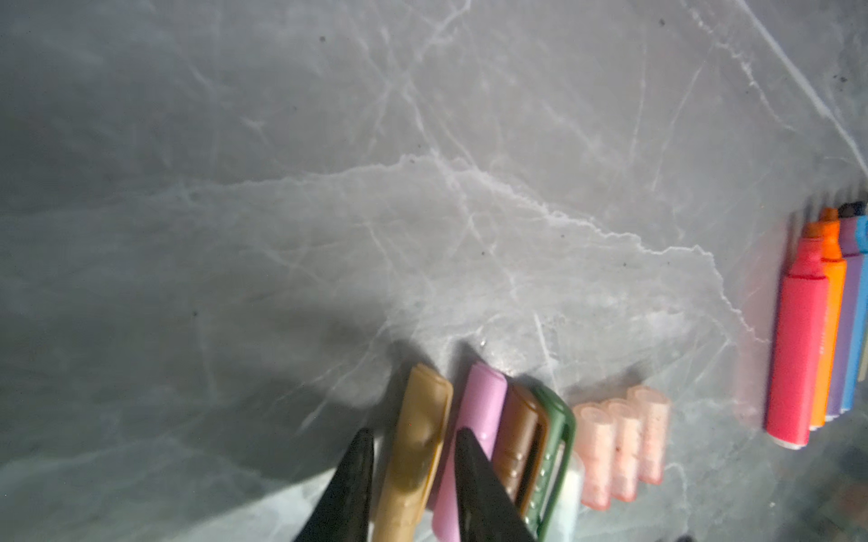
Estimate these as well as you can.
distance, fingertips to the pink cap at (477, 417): 22 millimetres
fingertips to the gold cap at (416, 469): Right: 1 millimetre, down: 5 millimetres, back: 3 millimetres
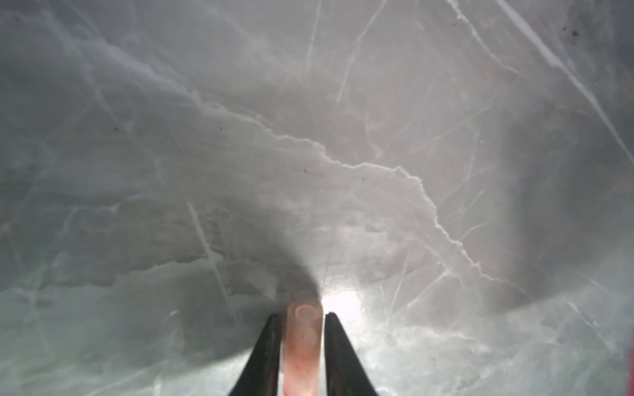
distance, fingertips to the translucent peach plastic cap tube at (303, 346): 6 millimetres
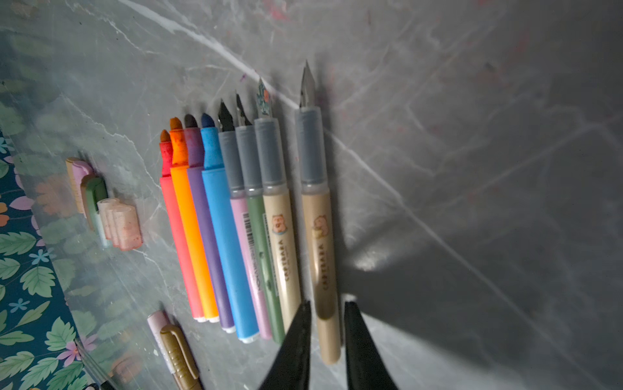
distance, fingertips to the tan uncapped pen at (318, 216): 40 millimetres
